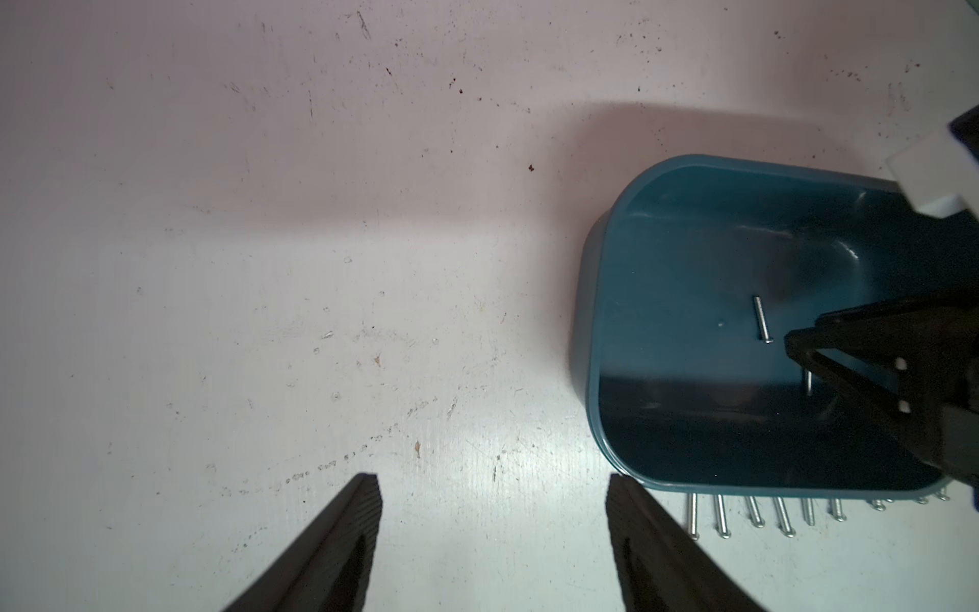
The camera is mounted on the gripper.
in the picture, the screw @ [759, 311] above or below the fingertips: above
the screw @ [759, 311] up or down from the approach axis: down
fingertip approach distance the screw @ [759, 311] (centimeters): 15.4
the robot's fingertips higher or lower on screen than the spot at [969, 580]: higher
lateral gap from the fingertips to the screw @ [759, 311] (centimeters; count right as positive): 19.5
